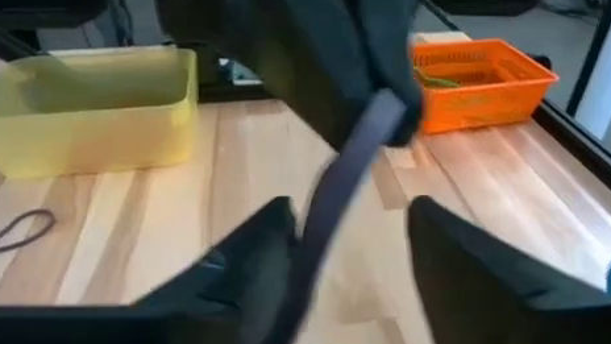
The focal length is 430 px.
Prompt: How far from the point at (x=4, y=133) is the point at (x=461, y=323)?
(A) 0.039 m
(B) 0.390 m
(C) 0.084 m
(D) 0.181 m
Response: (B) 0.390 m

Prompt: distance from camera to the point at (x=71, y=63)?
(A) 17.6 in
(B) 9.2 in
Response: (A) 17.6 in

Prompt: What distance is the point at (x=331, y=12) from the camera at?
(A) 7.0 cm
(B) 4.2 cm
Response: (A) 7.0 cm

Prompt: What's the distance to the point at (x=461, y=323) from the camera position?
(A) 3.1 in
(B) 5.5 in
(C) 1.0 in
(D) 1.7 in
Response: (A) 3.1 in

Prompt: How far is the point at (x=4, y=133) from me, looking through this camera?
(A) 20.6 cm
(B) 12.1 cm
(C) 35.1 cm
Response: (C) 35.1 cm

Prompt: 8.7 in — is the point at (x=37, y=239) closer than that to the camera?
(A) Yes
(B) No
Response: (B) No

